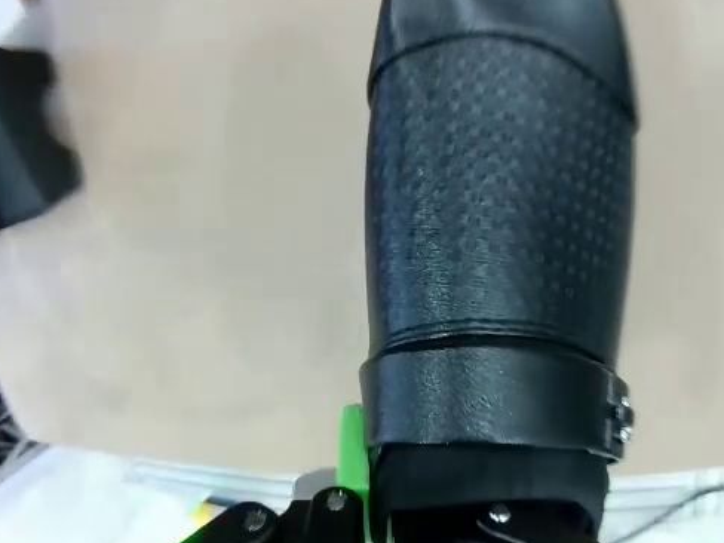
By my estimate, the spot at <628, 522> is 55 centimetres from the camera.
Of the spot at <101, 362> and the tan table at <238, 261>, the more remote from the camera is the spot at <101, 362>.
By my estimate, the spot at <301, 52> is 39 centimetres from the camera.
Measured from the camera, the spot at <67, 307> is 63 centimetres away.
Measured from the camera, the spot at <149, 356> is 59 centimetres away.
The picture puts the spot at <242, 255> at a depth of 48 centimetres.
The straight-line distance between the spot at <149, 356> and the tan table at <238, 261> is 20 centimetres.
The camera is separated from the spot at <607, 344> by 12 centimetres.
